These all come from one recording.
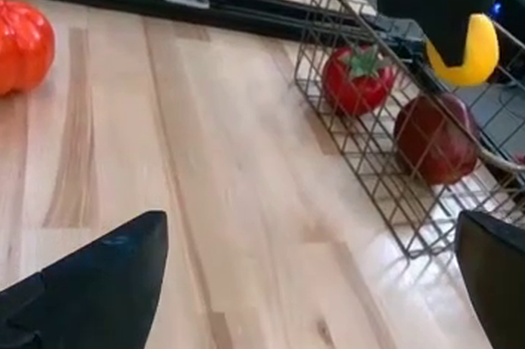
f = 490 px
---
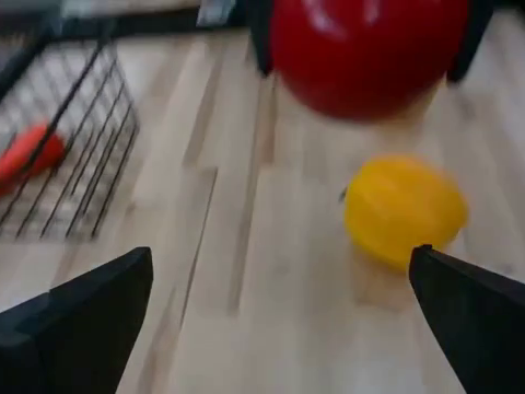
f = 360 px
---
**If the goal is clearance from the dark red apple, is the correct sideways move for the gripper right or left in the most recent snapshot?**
Left

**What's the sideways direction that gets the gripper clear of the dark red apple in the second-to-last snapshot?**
Left

